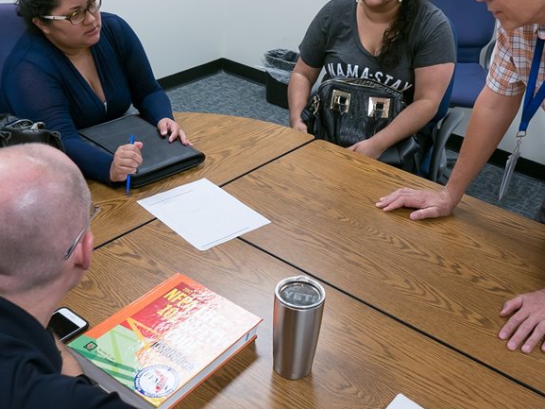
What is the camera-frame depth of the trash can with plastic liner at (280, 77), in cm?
388.9
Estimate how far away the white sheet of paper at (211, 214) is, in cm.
148.1
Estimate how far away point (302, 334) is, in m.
0.996
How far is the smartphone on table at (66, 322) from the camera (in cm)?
110.2
